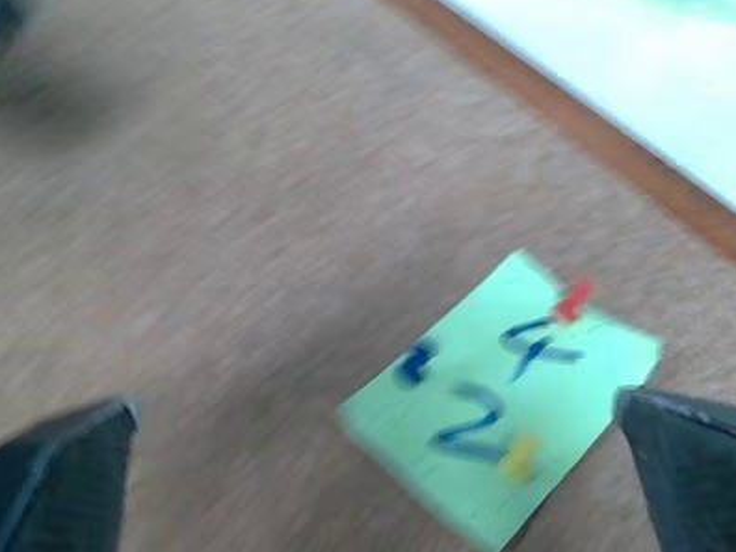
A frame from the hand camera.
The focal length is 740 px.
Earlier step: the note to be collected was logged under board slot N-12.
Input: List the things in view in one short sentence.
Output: A light-green note with handwritten numbers, red, yellow and dark blue pushpins, a brown surface, part of a white panel with a brown edge, and dark gripper fingers are in view.
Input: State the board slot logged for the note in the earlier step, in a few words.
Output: Board slot N-12
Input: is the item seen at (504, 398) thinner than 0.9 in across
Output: no
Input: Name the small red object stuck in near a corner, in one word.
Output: Pushpin
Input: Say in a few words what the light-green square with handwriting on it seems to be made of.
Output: Paper
